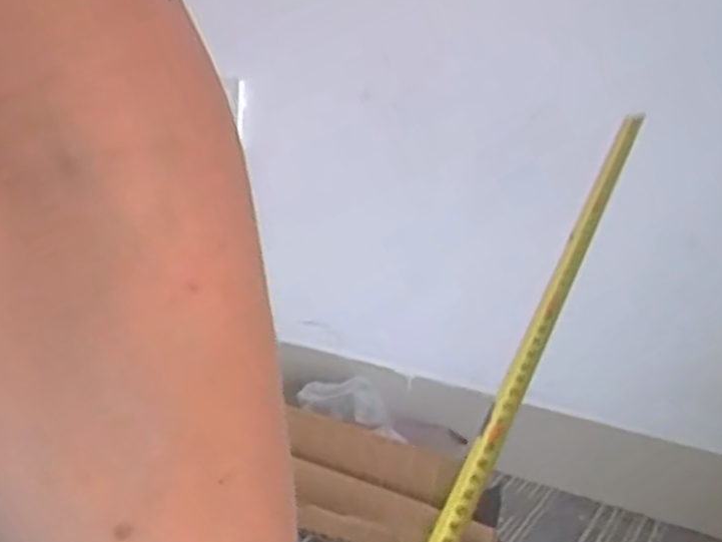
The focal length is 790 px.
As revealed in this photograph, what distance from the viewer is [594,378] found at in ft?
2.680

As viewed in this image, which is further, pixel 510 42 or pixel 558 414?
pixel 558 414

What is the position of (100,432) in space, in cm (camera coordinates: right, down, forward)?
(-5.7, 3.6, 18.5)

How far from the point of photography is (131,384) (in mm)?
182

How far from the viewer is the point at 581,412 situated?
834mm

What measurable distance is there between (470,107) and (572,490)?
1.410 ft

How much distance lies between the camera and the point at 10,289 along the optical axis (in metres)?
0.175

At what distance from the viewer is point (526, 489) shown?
83.0 cm

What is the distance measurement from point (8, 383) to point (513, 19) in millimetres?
566

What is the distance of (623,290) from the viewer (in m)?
0.742

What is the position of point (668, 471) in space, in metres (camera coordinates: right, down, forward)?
(0.315, 0.206, 0.784)

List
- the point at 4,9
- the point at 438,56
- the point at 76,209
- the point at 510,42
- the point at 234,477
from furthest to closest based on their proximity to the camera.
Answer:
the point at 438,56
the point at 510,42
the point at 234,477
the point at 76,209
the point at 4,9

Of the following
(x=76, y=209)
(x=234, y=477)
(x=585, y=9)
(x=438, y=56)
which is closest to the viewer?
(x=76, y=209)

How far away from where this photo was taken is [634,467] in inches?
31.79

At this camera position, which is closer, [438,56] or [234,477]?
[234,477]

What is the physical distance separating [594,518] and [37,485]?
2.316 feet

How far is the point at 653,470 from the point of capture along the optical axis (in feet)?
2.609

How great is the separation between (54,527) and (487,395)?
0.692 meters

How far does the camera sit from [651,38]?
1.693 feet

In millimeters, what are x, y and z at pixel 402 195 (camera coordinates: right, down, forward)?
(48, -85, 903)

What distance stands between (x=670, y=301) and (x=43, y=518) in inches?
24.17

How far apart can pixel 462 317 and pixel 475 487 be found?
0.436m

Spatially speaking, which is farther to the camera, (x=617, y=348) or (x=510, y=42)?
(x=617, y=348)
